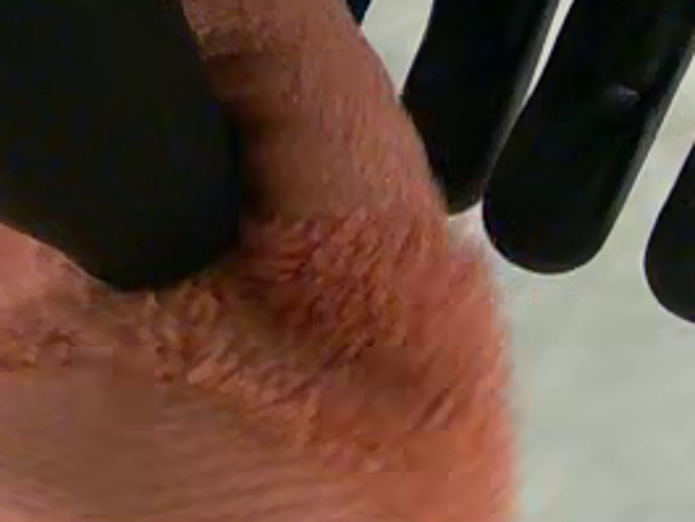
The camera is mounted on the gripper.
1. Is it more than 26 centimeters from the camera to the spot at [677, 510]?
Yes
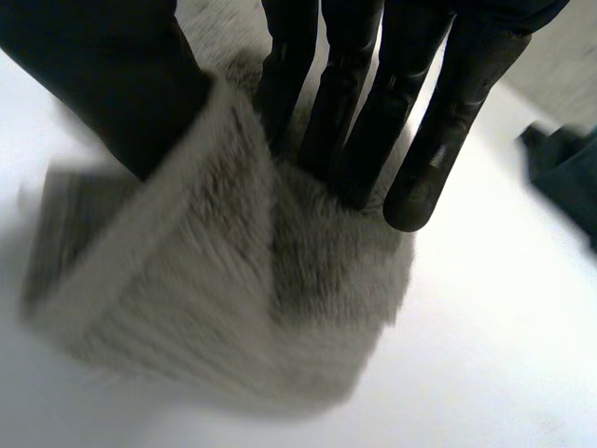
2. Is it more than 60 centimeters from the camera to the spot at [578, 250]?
No
